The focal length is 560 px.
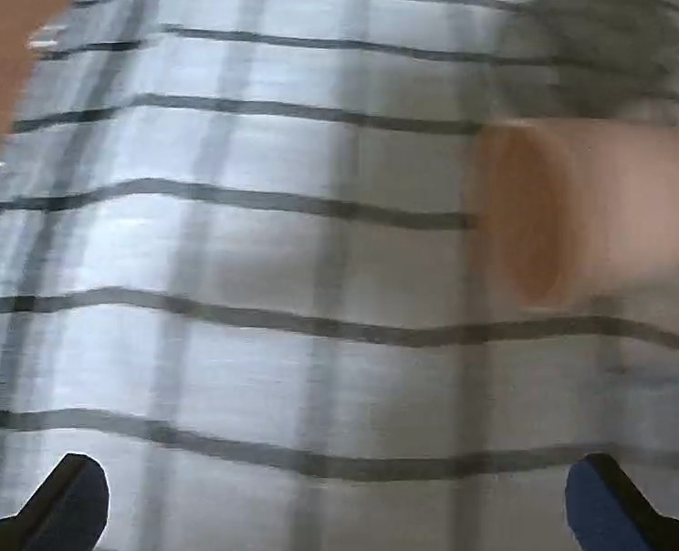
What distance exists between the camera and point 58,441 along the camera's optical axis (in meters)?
0.202

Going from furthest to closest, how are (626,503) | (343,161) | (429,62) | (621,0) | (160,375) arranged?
(621,0) → (429,62) → (343,161) → (160,375) → (626,503)

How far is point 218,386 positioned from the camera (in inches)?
8.38

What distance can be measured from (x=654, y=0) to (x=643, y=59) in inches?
3.10

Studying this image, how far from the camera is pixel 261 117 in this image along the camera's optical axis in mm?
265

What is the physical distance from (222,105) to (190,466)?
0.172m

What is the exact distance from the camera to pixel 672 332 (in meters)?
0.224

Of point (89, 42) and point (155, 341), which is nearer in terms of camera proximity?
point (155, 341)

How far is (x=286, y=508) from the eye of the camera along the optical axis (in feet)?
0.639

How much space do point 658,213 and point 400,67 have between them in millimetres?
158

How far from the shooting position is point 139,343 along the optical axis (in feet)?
0.719

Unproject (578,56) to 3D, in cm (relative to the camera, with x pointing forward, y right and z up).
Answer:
(29.2, 14.0, 13.0)

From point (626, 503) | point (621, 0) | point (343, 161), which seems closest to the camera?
point (626, 503)

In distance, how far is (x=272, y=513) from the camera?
0.194 meters

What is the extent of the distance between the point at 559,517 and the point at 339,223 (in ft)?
0.504

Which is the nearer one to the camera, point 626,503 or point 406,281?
point 626,503

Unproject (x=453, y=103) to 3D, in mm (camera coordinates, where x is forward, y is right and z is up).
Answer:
(272, 58, 88)

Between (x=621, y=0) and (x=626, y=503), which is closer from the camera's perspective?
(x=626, y=503)

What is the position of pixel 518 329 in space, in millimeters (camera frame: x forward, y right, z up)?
(224, 74, -22)

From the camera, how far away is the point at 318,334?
0.222 metres

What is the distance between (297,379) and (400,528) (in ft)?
0.229

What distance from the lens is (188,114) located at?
0.871ft

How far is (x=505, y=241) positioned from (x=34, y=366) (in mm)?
209
